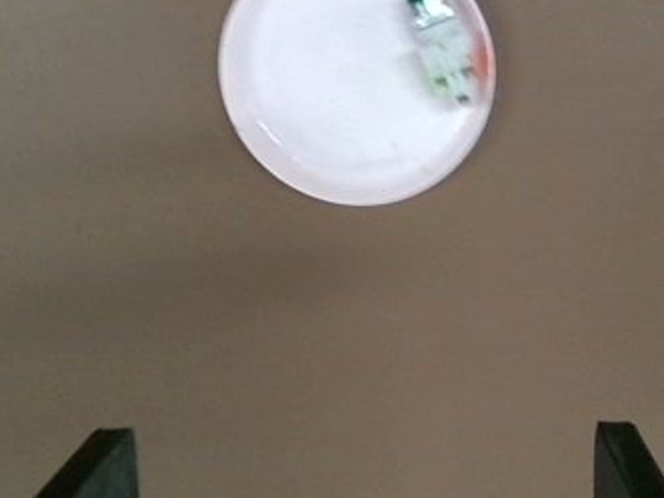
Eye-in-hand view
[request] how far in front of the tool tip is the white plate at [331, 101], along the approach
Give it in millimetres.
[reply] The white plate at [331, 101] is 387 mm ahead.
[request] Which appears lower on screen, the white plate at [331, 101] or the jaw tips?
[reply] The jaw tips are lower in the image.
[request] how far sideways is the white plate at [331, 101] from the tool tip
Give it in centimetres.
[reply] My estimate is 5.3 cm to the left.
